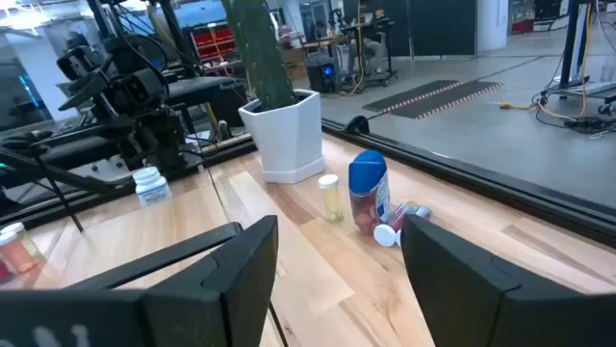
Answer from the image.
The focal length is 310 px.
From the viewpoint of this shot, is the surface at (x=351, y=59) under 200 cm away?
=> Nope.
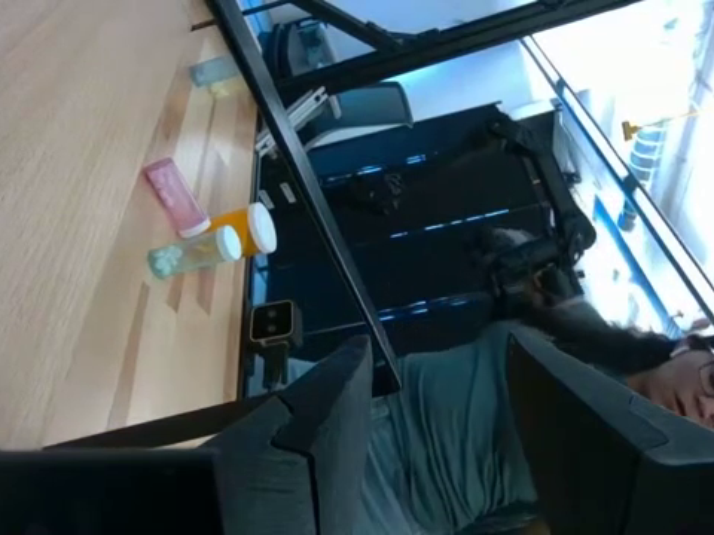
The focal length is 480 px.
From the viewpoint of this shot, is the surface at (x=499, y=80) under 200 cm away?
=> Nope.
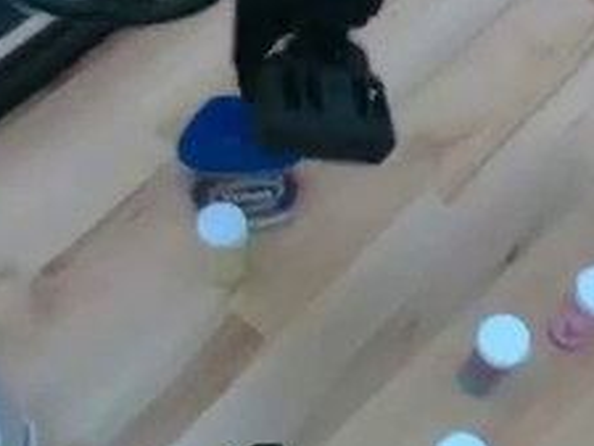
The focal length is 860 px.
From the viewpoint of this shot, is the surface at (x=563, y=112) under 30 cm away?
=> Nope.
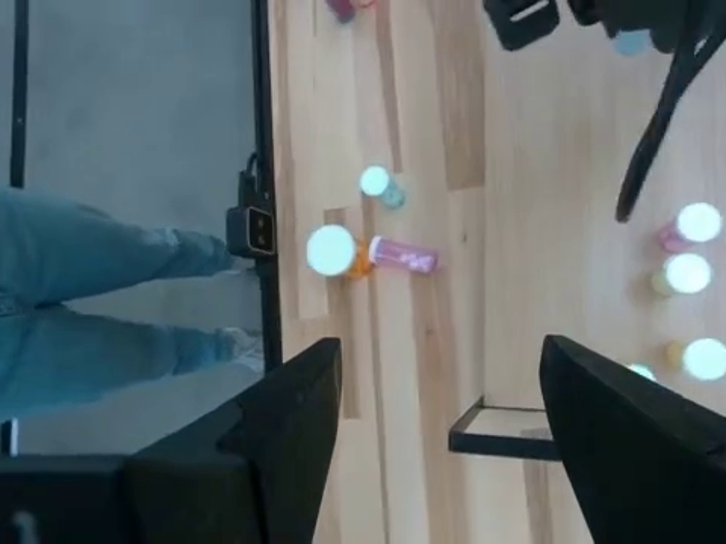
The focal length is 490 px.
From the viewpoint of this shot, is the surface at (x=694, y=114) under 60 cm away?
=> Yep.
